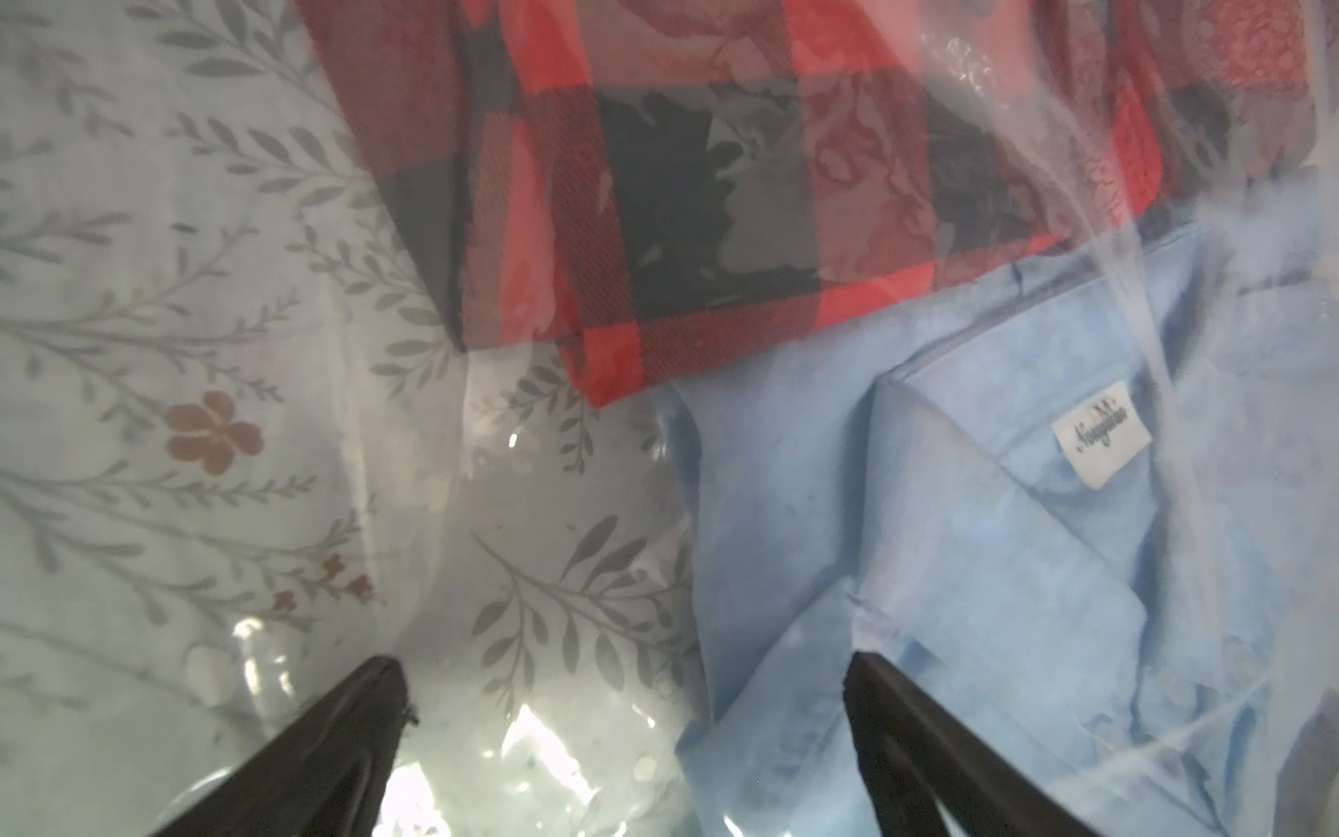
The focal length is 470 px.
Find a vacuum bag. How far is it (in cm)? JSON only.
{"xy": [579, 747], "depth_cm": 10.5}
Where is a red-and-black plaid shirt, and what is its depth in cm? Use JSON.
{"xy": [724, 216], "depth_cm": 10.4}
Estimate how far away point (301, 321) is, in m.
0.089
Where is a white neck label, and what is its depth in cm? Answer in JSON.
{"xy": [1101, 440], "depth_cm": 13.2}
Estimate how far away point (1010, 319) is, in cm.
12.1
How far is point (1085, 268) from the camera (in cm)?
12.9
